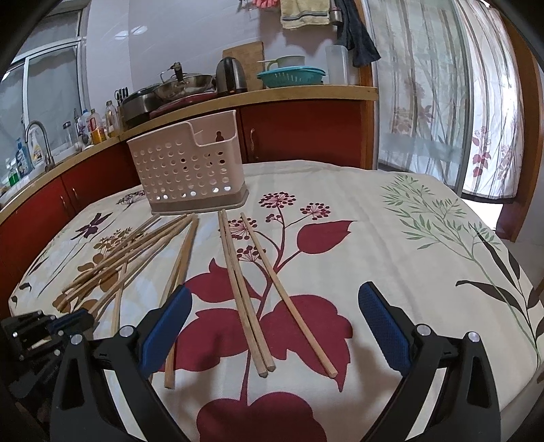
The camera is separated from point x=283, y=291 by 17.6 cm.
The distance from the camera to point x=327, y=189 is 33.9 cm.
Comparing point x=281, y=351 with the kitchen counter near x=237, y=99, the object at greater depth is the kitchen counter near x=237, y=99.
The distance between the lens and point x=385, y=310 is 8.3 cm.
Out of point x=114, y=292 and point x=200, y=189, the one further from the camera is point x=200, y=189.
